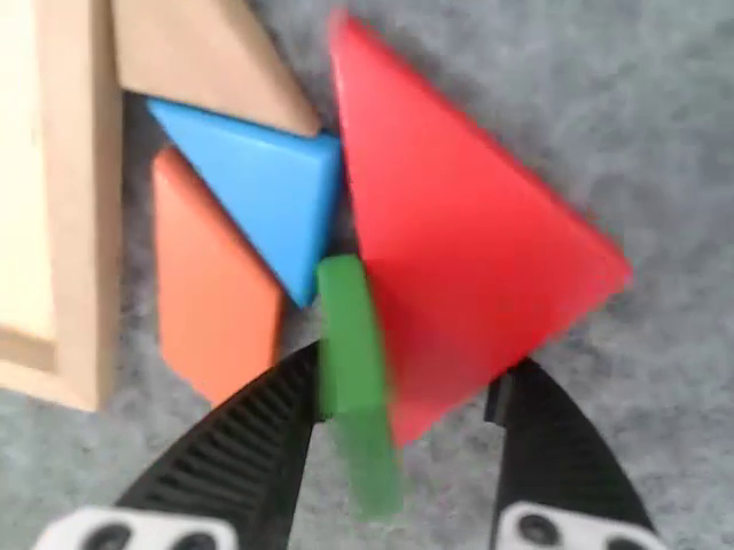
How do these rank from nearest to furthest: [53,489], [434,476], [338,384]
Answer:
[338,384] < [434,476] < [53,489]

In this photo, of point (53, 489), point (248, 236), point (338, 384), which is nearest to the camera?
point (338, 384)

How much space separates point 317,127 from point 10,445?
0.14 metres

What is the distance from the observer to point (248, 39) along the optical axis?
0.267ft

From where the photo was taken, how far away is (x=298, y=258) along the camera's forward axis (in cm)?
9.8

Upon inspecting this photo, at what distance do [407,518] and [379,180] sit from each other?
108 mm

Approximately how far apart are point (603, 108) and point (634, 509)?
6.3cm

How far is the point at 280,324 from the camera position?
0.11 meters

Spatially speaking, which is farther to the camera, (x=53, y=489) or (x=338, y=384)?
(x=53, y=489)

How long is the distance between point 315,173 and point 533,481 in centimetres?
6.2

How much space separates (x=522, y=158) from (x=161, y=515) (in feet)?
0.27

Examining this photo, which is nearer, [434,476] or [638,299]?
[638,299]

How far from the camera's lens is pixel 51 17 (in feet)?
0.26

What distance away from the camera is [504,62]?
0.08 meters

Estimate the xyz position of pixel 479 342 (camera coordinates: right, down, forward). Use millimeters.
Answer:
(20, 13, 102)

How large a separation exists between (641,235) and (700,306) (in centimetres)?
2.1

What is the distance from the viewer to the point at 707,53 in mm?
79

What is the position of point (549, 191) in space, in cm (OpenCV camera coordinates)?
(2.9, -1.4, 8.9)

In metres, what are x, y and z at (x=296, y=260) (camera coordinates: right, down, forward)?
(-0.015, -0.003, 0.098)

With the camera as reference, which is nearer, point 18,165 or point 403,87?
point 403,87

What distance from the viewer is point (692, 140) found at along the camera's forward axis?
0.283 feet

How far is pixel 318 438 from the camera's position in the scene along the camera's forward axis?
13.7cm

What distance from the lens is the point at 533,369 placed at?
11.2 centimetres
